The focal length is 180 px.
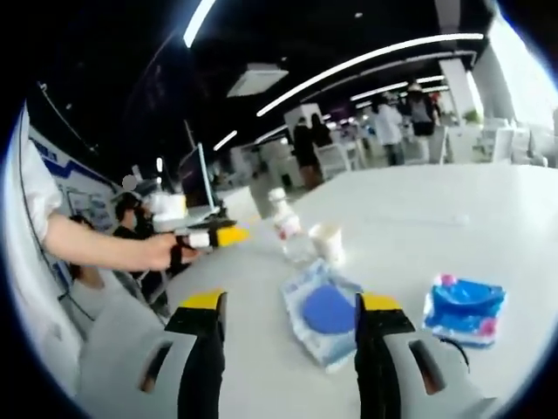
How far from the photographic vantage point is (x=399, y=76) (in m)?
3.155

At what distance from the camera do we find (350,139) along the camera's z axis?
3.263 m

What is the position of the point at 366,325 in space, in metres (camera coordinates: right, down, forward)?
(0.038, 0.054, 0.071)

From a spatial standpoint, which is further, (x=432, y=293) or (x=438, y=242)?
(x=438, y=242)

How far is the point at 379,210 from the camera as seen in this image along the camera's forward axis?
0.522 metres

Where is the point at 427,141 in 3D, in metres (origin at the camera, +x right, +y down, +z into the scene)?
(1.903, -0.966, 1.841)

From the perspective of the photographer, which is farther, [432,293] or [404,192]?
[404,192]

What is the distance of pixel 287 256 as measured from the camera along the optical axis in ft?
1.504

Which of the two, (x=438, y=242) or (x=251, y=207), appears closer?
(x=438, y=242)

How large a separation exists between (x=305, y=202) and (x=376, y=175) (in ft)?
1.322

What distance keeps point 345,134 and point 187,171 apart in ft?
10.811

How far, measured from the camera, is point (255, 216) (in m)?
2.251

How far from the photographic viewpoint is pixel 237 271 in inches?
18.81

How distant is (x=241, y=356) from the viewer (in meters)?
0.222

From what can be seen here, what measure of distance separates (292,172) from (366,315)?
4.614 metres

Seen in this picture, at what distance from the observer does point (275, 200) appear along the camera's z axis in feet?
1.309

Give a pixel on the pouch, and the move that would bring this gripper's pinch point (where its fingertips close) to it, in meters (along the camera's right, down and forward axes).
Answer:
[324, 312], offset (0.047, 0.101, 0.130)

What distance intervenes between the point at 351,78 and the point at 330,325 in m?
5.230
